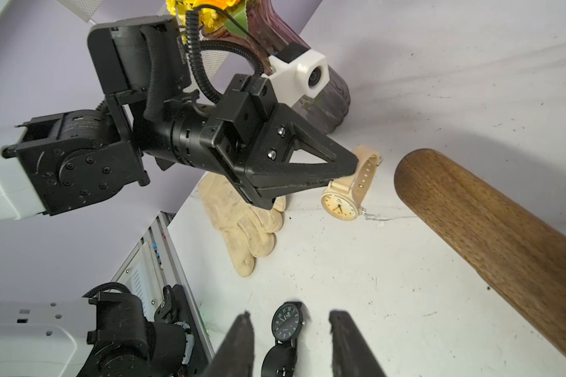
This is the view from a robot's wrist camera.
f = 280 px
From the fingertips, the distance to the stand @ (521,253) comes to 16 centimeters.
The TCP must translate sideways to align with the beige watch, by 4 centimeters right.
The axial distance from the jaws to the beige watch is 11 centimeters.
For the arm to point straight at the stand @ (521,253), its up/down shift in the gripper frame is 3 centimeters down.
